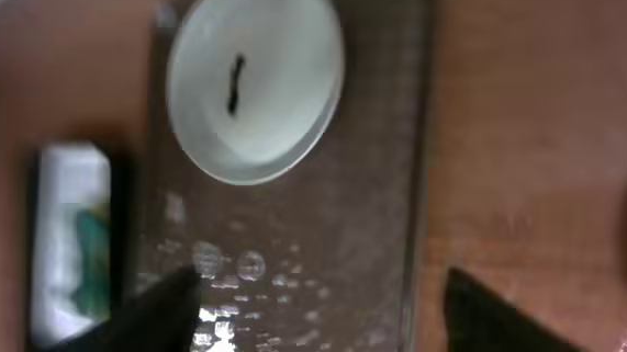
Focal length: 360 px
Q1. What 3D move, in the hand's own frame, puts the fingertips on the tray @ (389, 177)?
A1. 5.1 centimeters to the right, 5.5 centimeters down, 16.3 centimeters forward

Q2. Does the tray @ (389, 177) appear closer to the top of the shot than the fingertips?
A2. Yes

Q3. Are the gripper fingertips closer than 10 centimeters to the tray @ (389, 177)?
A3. No

